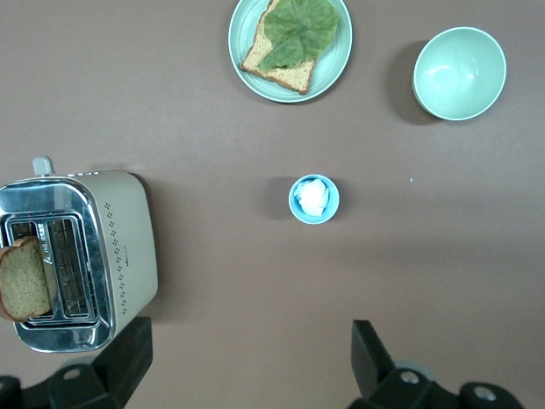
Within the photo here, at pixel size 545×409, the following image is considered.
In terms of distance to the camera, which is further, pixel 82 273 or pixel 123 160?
pixel 123 160

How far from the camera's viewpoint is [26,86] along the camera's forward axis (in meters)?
0.605

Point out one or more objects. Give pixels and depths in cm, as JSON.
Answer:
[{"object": "grey-blue cup", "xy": [314, 200], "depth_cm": 57.5}]

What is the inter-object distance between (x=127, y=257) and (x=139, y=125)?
237 mm

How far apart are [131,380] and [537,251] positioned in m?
0.696

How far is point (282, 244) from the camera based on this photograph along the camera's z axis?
61.9cm

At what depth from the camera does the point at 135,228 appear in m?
0.545

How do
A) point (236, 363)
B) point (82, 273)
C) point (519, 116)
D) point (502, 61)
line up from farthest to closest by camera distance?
point (236, 363) → point (519, 116) → point (502, 61) → point (82, 273)

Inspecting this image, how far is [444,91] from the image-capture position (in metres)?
0.552

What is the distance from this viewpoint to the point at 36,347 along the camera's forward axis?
48.6 cm

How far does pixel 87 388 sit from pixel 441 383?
0.716 m

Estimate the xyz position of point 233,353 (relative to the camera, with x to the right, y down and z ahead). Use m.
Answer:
(-0.075, 0.289, 0.655)

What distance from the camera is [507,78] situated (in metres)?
0.553

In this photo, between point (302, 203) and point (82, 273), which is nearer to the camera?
point (82, 273)

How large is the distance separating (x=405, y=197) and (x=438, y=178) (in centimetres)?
6.3

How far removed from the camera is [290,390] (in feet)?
2.160

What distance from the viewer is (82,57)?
1.942 ft

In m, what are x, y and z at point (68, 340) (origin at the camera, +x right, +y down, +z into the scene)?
(-0.293, 0.195, 0.483)
